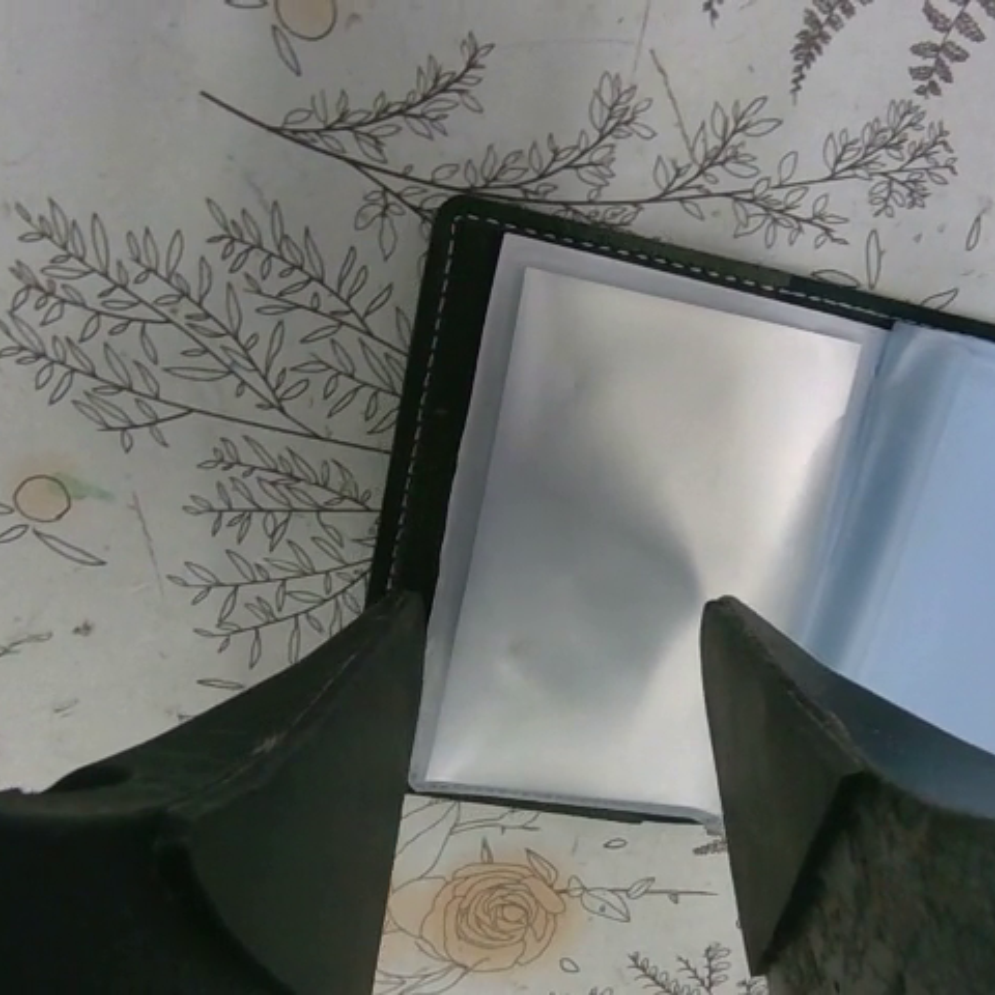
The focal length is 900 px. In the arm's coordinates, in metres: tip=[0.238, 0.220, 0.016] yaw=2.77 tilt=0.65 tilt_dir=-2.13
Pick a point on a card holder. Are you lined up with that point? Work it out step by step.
Card holder: at (701, 425)
Spot straight below the gripper: (553, 596)
Offset right in the image ≈ 0.025 m
Offset up in the image ≈ 0.029 m
Image right, in the arm's axes = (cos(yaw), sin(yaw)) = (cos(2.77), sin(2.77)) = (-0.932, 0.363)
Image up, in the arm's axes = (-sin(yaw), cos(yaw)) = (-0.363, -0.932)
Move = offset right × image right + offset up × image up = 0.025 × (-0.932, 0.363) + 0.029 × (-0.363, -0.932) = (-0.034, -0.018) m
New position = tip + move = (0.238, 0.220) + (-0.034, -0.018) = (0.204, 0.202) m
Distance to move = √((-0.034)² + (-0.018)²) = 0.038 m
Lined up (within 0.02 m)? 0.038 ≥ 0.02, so no
